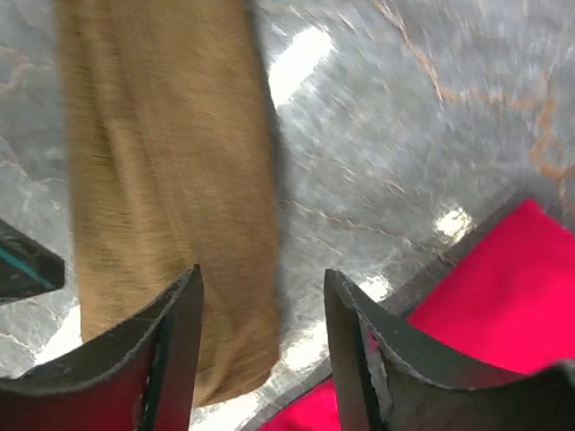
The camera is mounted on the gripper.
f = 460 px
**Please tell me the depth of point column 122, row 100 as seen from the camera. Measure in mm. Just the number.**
185

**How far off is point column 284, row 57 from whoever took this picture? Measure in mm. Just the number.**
190

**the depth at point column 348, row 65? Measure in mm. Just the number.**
184

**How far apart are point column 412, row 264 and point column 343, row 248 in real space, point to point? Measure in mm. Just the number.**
30

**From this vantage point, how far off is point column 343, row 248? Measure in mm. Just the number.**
203

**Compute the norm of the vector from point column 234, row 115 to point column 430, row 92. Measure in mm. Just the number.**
76

